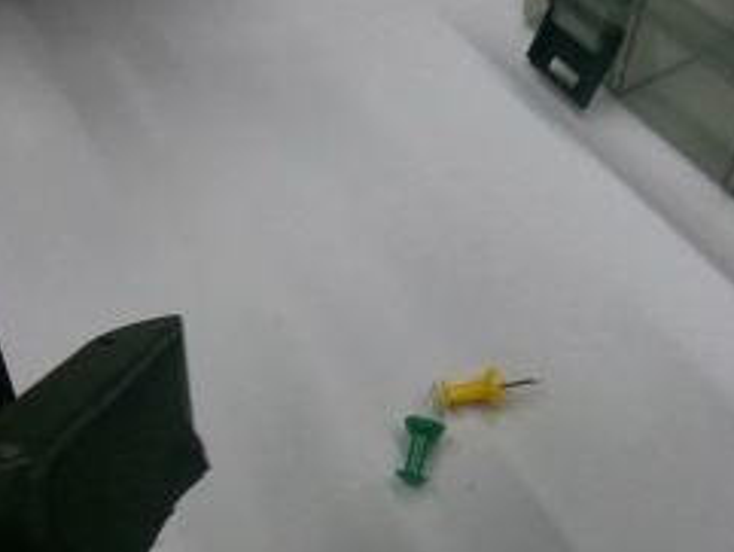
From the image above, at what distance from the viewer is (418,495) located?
0.460ft

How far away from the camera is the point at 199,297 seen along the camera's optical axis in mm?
177

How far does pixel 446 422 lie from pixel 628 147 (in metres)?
0.10

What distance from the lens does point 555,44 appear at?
0.652ft

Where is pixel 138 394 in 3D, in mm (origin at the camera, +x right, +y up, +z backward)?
(-27, -14, -80)

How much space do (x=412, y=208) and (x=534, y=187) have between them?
3.5 cm

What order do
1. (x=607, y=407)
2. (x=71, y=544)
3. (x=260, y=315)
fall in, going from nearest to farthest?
(x=71, y=544) → (x=607, y=407) → (x=260, y=315)

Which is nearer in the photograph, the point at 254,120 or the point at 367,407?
the point at 367,407

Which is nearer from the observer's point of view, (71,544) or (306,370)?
(71,544)

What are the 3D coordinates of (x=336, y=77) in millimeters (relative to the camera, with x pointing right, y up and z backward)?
(-9, 65, -222)

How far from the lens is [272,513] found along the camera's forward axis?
0.465 ft

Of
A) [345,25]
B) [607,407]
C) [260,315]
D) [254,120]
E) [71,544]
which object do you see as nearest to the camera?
[71,544]

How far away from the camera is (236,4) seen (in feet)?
0.82

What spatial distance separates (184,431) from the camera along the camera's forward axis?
0.308ft

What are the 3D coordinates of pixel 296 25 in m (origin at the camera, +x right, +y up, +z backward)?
(-0.024, 0.088, -0.241)

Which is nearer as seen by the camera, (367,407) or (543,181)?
(367,407)

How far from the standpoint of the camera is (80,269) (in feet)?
0.61

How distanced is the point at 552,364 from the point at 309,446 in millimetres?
60

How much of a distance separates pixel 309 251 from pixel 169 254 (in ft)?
0.13

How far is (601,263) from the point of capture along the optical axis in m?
0.17

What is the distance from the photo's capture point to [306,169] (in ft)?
0.66

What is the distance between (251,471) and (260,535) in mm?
14
